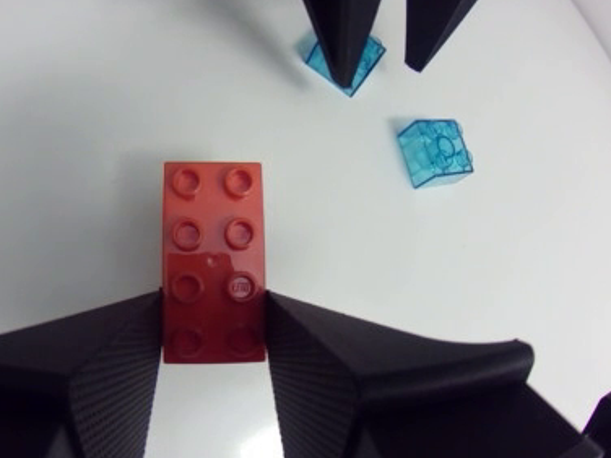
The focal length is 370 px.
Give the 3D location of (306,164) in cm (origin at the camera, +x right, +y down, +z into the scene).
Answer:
(0.1, -3.0, 17.3)

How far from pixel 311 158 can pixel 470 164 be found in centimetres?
8.8

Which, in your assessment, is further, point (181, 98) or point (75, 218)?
point (181, 98)

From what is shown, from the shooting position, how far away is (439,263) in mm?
188

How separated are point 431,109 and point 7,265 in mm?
240

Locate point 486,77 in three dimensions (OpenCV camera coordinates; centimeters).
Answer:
(14.6, -11.0, 24.4)

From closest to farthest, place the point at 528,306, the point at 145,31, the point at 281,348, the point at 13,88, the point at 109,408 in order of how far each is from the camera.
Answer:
the point at 109,408 < the point at 281,348 < the point at 13,88 < the point at 145,31 < the point at 528,306

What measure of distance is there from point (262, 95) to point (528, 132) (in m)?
0.215

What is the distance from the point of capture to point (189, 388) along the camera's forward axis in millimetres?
134

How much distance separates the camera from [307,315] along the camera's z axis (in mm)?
83

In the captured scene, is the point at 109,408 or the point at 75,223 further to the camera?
the point at 75,223

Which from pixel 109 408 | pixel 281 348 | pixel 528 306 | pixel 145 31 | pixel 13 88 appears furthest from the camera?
pixel 528 306

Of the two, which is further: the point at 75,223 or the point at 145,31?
the point at 145,31

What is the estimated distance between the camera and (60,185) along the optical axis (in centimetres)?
13.2

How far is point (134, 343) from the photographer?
0.072 meters

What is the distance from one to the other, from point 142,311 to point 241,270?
3.9 centimetres

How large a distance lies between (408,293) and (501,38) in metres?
0.259

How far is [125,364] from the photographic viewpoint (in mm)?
65

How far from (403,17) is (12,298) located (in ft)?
0.951

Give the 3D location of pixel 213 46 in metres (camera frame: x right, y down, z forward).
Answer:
(-0.044, -0.095, 0.172)

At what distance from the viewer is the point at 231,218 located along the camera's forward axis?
0.116 metres

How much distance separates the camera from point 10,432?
29 mm

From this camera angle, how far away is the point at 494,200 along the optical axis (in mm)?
214
